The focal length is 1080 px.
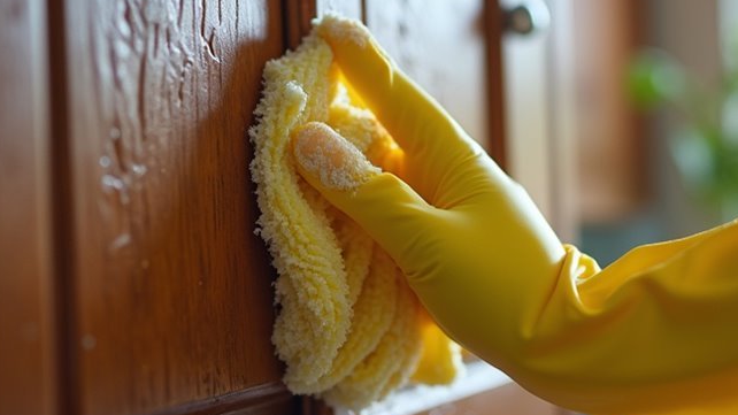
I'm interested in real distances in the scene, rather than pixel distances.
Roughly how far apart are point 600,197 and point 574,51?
0.79 feet

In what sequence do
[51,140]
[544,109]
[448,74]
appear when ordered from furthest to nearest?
[544,109], [448,74], [51,140]

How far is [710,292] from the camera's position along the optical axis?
1.67 ft

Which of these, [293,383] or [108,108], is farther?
[293,383]

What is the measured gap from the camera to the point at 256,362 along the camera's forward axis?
0.55m

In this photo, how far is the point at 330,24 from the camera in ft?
1.91

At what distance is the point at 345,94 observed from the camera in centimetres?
61

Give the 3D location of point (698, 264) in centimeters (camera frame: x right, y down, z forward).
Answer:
(16, 3, 53)

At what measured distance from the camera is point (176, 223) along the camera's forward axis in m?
0.49

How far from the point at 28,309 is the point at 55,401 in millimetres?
43

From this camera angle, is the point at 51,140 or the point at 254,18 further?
the point at 254,18

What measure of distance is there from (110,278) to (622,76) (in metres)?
1.57

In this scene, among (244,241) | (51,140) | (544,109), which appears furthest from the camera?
(544,109)

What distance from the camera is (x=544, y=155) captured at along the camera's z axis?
887 millimetres

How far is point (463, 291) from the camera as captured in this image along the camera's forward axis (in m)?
0.54

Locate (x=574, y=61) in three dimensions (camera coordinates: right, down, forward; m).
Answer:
(0.31, -0.22, 1.65)

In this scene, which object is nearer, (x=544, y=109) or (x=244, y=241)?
(x=244, y=241)

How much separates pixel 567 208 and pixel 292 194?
0.43 metres

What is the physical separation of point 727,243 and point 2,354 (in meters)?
0.34

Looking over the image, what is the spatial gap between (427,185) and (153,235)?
174 millimetres

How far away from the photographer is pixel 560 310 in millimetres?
536

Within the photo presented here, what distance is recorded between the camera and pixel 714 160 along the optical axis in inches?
68.6

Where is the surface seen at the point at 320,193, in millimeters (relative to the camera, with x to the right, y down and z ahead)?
(-25, -7, 562)
